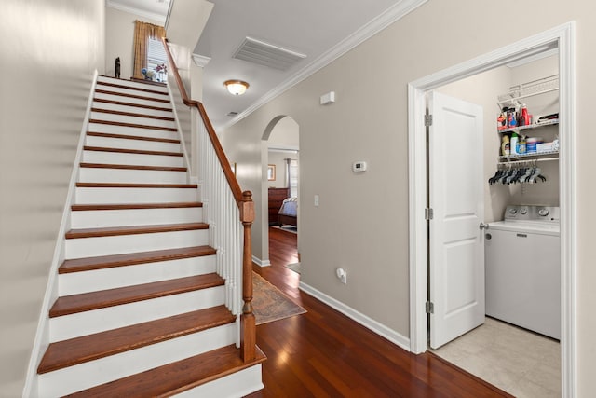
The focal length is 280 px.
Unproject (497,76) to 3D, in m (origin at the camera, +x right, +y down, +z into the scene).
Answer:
(2.15, -1.31, 3.00)

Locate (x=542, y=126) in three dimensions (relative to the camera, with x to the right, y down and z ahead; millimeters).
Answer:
(2449, -728, 2795)

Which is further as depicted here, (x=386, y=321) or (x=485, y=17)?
(x=386, y=321)

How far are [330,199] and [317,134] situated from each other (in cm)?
79

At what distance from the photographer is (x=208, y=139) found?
7.92 feet

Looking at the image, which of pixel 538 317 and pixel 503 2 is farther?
pixel 538 317

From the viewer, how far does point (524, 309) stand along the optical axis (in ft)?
8.24

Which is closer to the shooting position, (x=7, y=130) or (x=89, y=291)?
(x=7, y=130)

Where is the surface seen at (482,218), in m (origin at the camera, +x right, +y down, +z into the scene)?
(1.74, 0.18, 2.62)

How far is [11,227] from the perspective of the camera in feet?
3.56

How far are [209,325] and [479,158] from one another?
2653 mm

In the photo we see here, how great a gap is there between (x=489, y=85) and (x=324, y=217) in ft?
7.29

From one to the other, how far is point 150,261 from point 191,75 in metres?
1.94

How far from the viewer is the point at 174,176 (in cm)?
296

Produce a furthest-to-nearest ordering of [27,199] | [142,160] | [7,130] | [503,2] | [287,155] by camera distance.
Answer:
1. [287,155]
2. [142,160]
3. [503,2]
4. [27,199]
5. [7,130]

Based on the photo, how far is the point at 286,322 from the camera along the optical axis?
2.69m

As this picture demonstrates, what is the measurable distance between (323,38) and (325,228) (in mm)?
1939

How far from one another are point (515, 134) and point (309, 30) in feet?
7.73

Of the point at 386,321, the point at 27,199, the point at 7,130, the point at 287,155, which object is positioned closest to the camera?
the point at 7,130

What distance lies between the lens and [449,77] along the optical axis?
192 centimetres

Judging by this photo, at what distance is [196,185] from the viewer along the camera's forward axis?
2820mm

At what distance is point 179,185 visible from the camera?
9.12 feet

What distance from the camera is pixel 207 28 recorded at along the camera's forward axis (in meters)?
2.52
